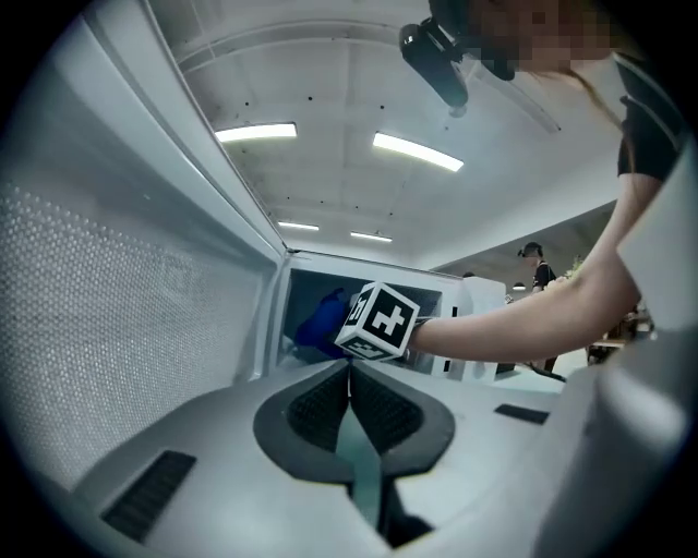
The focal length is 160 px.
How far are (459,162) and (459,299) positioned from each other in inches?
98.40

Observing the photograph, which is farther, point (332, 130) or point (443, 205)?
point (443, 205)

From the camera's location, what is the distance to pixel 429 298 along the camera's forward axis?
0.998 ft

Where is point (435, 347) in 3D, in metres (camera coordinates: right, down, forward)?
(0.108, 0.085, 0.184)

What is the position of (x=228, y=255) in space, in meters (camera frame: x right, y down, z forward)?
(-0.103, -0.020, 0.122)

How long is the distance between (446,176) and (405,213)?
185.3cm

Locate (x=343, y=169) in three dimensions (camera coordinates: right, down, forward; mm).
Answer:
(-149, -2584, 3451)

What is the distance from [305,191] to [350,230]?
6.579 feet

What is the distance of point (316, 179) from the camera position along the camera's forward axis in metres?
3.887

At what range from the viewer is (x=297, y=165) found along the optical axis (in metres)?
3.417

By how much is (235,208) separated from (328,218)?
5.845 meters

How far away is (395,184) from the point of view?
3654 millimetres

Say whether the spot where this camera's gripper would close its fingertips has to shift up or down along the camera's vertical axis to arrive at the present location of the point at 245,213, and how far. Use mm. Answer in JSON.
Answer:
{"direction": "up", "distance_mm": 107}

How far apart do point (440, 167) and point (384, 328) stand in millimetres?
3911

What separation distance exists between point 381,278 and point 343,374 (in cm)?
20.6

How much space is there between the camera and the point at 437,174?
2.941m

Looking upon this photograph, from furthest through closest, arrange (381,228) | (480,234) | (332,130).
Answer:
(381,228) > (480,234) > (332,130)

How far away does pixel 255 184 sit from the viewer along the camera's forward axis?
4.216 m

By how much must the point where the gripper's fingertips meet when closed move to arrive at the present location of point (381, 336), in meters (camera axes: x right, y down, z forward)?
(0.027, 0.009, 0.063)

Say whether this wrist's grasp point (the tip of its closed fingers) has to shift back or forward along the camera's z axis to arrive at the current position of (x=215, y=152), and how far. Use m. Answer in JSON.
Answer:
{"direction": "back", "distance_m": 0.047}

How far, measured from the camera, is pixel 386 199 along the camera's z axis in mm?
4308

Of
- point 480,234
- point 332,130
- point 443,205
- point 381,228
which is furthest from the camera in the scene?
point 381,228

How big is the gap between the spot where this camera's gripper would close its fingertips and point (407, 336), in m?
0.092

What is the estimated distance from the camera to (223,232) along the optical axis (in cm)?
9.7

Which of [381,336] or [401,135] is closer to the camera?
[381,336]

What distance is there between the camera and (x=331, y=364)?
9.7 centimetres

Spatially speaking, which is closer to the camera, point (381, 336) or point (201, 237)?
point (201, 237)
